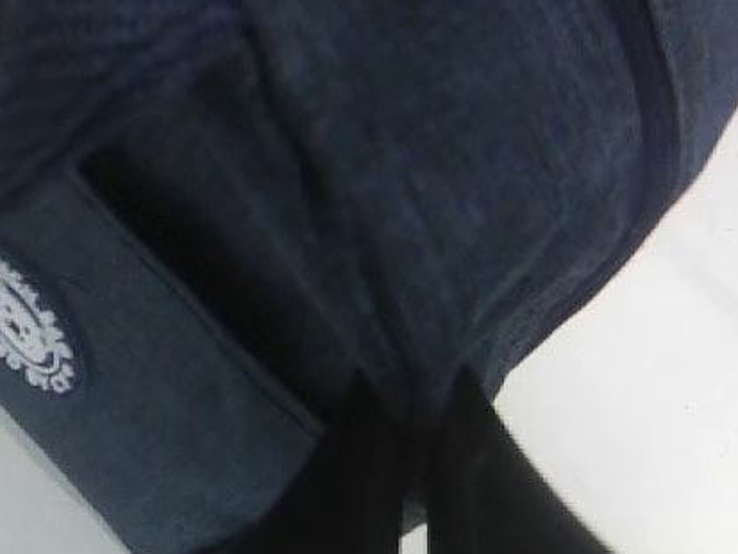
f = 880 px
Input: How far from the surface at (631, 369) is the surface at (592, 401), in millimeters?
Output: Approximately 20 millimeters
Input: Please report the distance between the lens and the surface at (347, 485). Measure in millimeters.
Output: Approximately 89 millimeters
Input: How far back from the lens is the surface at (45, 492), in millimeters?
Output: Approximately 220 millimeters
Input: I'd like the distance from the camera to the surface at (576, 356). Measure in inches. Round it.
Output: Approximately 11 inches
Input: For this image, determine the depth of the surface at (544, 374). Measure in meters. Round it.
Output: Approximately 0.28 meters
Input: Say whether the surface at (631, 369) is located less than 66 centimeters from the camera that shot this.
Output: Yep
